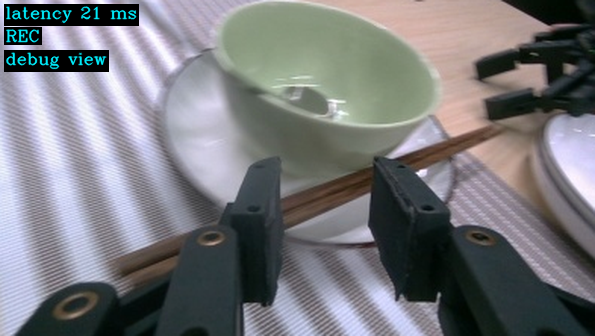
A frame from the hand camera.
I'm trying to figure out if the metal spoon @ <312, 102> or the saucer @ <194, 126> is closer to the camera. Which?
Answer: The saucer
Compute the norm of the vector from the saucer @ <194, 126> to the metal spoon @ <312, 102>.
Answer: 3.2 inches
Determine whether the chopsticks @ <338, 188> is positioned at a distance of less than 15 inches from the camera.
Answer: Yes
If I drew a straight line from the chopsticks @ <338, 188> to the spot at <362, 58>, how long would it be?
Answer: 4.3 inches
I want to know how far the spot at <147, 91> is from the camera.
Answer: 9.0 inches
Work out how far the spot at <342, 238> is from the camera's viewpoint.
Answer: 6.1 inches
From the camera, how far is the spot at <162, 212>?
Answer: 6.7 inches
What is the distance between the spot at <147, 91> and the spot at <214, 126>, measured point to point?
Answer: 2.5 inches
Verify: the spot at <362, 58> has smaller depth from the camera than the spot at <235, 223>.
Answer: No
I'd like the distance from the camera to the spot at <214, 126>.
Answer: 8.2 inches
